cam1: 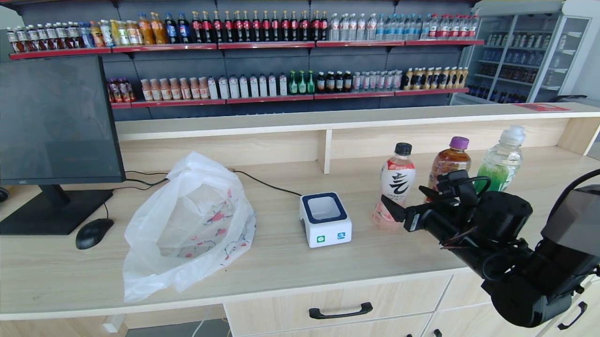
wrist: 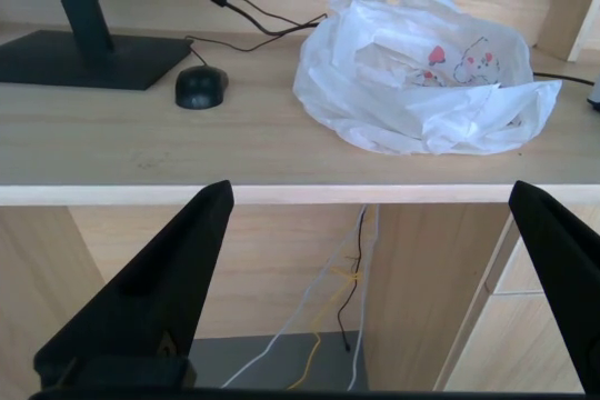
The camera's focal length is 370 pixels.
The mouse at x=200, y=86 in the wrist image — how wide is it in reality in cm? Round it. About 5 cm.
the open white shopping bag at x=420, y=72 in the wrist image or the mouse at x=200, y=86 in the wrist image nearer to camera The mouse.
